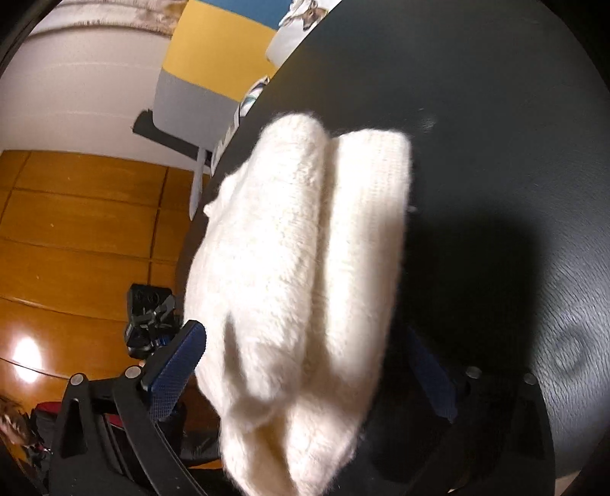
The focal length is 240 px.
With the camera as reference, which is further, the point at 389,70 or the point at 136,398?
the point at 389,70

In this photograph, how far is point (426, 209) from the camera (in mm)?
85

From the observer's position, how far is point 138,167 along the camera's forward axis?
55.35 inches

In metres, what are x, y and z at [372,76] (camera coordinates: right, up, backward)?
(0.045, 0.114, -0.112)

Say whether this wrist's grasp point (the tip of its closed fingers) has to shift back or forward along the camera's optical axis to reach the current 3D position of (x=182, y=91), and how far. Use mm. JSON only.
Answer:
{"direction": "forward", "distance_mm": 669}

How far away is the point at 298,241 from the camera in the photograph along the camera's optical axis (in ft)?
0.302

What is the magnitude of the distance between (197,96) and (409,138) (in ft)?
3.746

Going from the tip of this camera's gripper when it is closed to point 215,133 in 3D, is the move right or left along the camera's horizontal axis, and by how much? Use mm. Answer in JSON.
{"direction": "left", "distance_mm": 443}

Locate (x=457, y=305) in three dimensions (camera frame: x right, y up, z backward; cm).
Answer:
(5.6, -1.8, -7.0)

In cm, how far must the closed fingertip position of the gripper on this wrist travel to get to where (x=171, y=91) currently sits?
122.1

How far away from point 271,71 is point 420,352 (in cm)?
105.2

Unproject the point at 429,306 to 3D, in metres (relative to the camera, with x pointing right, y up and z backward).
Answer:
(0.050, -0.019, -0.080)

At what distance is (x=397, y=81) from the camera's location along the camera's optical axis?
0.095 metres

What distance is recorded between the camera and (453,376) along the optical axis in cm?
5.4

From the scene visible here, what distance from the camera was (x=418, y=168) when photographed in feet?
0.289

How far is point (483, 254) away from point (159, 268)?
158.1 cm

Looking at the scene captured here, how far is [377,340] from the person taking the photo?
0.280 ft

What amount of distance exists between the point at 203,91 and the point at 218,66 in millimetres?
155

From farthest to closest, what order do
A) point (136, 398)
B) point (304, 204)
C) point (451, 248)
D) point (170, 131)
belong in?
point (170, 131) > point (304, 204) > point (451, 248) > point (136, 398)

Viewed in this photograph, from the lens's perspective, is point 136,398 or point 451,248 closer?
point 136,398

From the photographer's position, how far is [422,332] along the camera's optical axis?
0.079 m

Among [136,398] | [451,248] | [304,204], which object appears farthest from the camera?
[304,204]

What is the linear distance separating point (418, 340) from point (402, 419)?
0.132ft

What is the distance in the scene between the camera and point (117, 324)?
40.18 inches

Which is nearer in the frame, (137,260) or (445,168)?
(445,168)

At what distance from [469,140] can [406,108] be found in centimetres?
4.0

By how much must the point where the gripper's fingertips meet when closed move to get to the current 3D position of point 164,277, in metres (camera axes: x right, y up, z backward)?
(-0.870, -0.098, -1.189)
